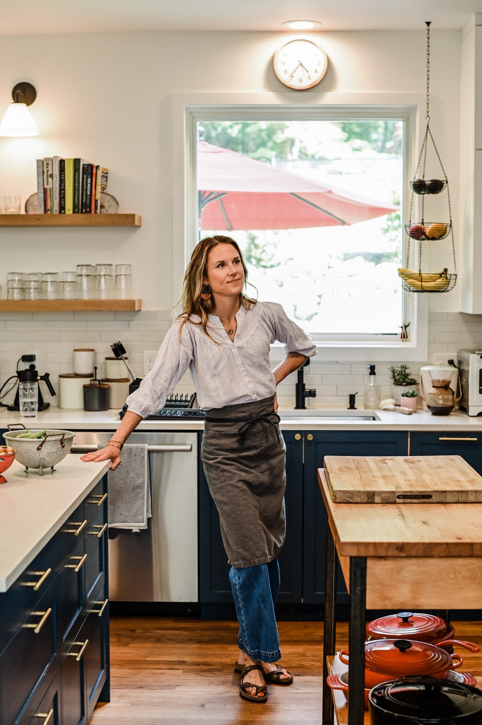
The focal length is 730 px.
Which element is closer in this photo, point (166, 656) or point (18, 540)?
point (18, 540)

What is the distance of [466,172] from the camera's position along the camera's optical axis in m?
3.89

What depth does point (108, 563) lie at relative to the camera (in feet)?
9.40

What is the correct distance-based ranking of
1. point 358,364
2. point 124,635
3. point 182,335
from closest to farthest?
point 182,335 → point 124,635 → point 358,364

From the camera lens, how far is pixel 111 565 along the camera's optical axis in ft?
11.9

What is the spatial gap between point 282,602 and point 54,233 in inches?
92.3

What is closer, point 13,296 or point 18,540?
point 18,540

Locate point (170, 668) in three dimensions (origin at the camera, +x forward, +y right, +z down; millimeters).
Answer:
(3139, -306, 1318)

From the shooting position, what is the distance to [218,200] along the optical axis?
13.8 feet

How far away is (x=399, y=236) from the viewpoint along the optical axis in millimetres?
4176

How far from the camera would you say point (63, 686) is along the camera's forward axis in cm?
214

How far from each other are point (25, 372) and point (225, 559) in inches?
55.4

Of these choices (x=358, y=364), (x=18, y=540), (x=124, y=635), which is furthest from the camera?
(x=358, y=364)

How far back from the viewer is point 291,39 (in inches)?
156

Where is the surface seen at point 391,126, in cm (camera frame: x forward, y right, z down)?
(413, 85, -134)

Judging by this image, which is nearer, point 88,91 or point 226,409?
point 226,409

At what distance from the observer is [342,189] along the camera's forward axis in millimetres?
4172

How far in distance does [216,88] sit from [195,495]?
2.21 meters

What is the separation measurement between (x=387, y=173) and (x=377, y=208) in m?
0.20

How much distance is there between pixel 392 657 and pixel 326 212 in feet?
9.00

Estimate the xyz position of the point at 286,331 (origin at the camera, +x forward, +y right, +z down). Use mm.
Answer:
(3096, 196, -132)

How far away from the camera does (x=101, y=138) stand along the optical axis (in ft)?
13.3

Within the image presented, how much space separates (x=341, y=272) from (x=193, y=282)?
1.53m
